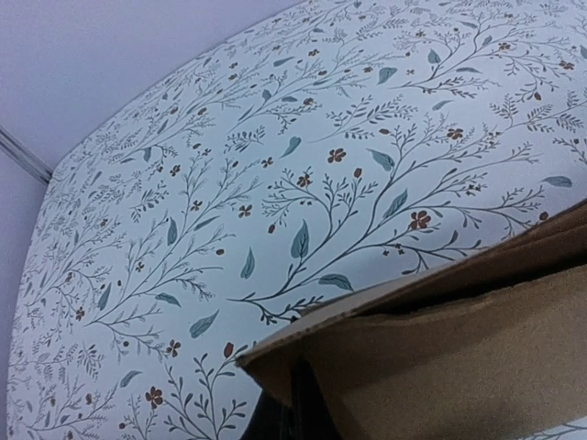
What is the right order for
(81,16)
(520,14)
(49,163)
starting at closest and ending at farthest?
(520,14), (81,16), (49,163)

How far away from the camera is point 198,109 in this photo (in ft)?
1.362

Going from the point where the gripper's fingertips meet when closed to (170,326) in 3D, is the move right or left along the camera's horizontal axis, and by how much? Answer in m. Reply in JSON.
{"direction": "left", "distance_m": 0.102}

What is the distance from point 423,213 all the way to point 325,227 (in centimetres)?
7.3

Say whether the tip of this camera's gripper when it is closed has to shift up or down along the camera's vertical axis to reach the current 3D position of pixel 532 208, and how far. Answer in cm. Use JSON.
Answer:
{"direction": "up", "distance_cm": 5.7}

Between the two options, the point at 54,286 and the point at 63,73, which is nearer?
the point at 54,286

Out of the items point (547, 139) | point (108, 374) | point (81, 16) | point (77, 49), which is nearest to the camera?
point (547, 139)

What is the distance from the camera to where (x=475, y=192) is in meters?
0.198

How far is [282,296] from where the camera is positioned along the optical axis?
0.712 ft

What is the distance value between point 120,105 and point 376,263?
626mm

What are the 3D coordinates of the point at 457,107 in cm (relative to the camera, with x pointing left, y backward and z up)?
(-14.9, -24.3, 9.6)

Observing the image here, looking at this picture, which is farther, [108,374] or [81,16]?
[81,16]

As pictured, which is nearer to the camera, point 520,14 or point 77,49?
point 520,14

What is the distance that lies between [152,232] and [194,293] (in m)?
0.105

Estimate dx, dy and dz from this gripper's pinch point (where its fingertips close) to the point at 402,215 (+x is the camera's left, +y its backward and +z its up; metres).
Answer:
(-0.079, -0.120, 0.052)

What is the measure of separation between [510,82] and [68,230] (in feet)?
1.999

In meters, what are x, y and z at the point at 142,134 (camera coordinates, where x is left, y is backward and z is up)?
(0.239, -0.456, 0.131)

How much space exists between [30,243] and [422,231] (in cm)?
65.8

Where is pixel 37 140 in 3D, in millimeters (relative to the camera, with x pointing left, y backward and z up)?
(593, -553, 175)

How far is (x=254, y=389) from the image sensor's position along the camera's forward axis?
0.598 feet

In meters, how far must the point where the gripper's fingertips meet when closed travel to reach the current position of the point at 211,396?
0.139

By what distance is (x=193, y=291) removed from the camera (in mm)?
251

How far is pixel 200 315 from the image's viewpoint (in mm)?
234

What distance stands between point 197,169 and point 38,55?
48.7cm

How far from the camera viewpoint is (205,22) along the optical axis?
0.506 meters

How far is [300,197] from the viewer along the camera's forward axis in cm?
25.8

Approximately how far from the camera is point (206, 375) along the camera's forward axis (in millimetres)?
204
